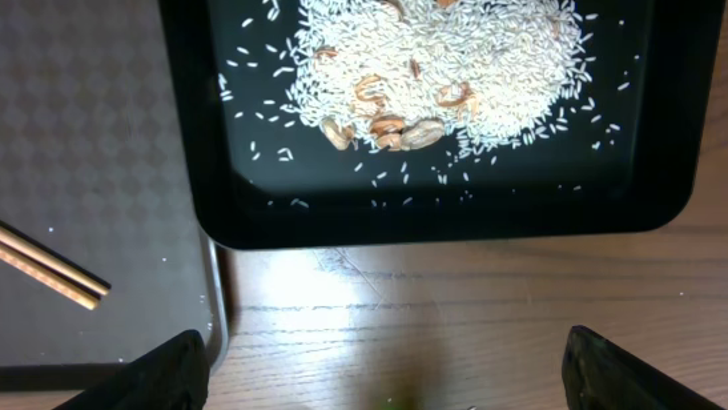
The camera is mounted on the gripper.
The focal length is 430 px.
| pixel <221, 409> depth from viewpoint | 32.3cm |
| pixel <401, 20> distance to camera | 24.1cm |
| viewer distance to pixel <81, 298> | 29.5cm |
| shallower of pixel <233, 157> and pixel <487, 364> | pixel <233, 157> |
